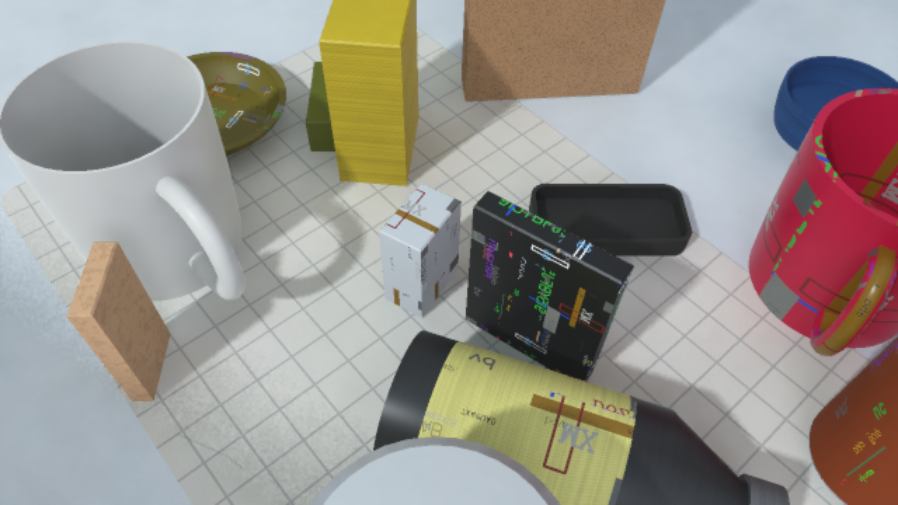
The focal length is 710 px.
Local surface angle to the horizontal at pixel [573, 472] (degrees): 31 deg
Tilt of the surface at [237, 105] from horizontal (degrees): 0 deg
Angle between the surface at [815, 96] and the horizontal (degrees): 0 deg
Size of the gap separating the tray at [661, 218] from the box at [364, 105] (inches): 2.7 inches
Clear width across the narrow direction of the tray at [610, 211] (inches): 1.4 inches
